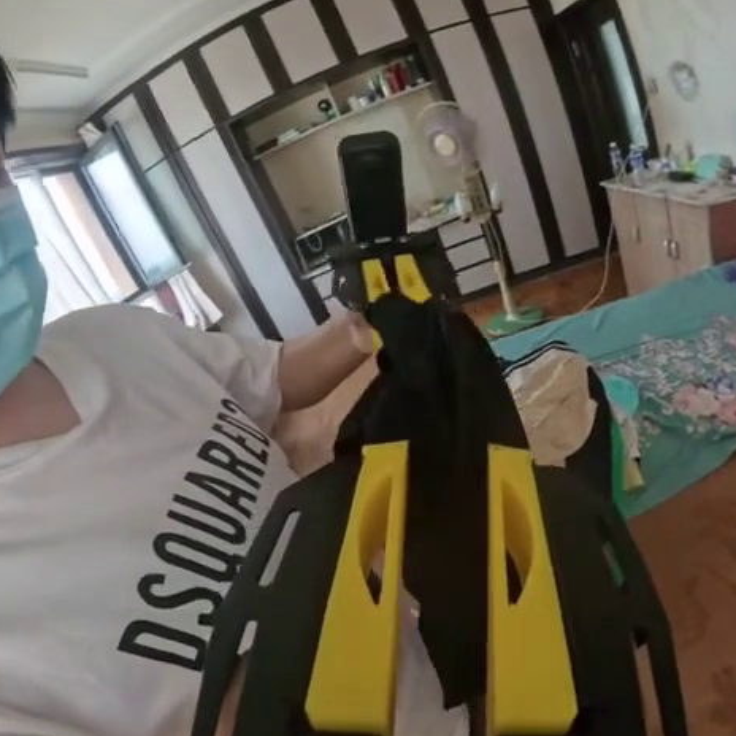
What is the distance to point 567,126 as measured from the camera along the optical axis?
20.065ft

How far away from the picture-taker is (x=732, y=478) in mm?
1575

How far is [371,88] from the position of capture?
641.7cm

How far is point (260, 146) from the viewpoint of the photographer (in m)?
6.719

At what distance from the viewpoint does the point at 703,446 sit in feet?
5.920

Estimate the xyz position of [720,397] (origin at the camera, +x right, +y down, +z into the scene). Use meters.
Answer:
(1.912, 0.079, 1.991)

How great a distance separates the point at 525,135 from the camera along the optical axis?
6.247 metres

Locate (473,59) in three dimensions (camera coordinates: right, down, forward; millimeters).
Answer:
(1363, -4614, 5853)

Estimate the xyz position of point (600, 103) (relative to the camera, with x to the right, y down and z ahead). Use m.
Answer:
(3.165, -4.011, 5.549)

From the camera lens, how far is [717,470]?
165.6cm

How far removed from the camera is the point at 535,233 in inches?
267.95

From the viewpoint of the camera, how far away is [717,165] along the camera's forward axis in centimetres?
348.9
